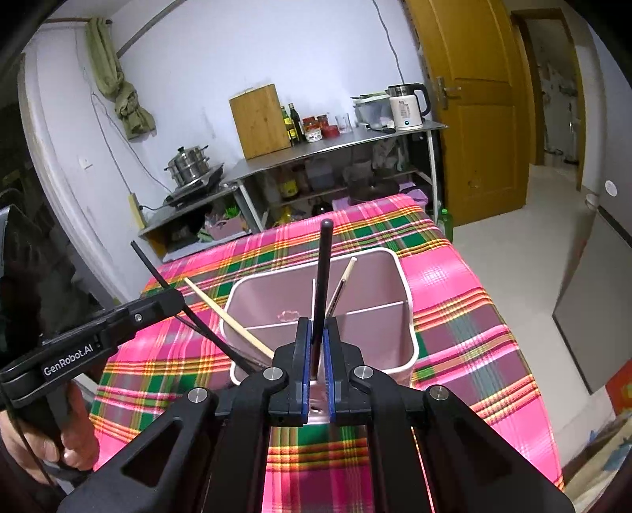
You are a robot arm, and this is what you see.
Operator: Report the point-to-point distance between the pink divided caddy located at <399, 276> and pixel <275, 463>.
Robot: Approximately 0.231 m.
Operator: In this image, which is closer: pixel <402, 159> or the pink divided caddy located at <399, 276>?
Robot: The pink divided caddy located at <399, 276>.
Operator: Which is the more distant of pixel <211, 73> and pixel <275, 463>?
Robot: Pixel <211, 73>.
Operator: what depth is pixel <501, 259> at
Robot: Approximately 1.117 m.
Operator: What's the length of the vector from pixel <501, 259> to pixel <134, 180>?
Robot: Approximately 2.322 m.
